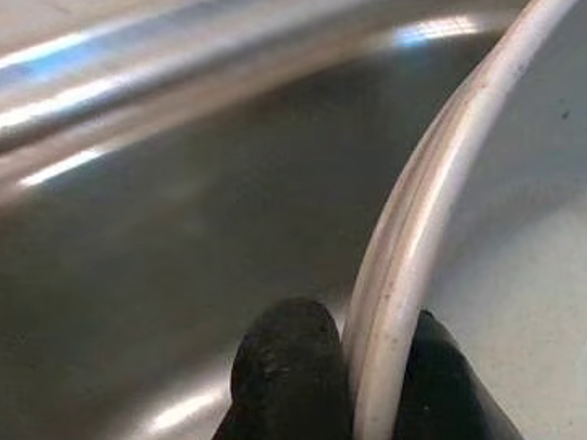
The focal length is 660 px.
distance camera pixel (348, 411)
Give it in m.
Roughly 0.07m from the viewpoint.
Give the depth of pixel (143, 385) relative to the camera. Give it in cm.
Estimated at 32cm.
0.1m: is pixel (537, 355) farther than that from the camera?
Yes
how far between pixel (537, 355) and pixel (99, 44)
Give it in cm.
28cm
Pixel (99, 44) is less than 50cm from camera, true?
Yes
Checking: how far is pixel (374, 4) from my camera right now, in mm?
357mm from the camera.
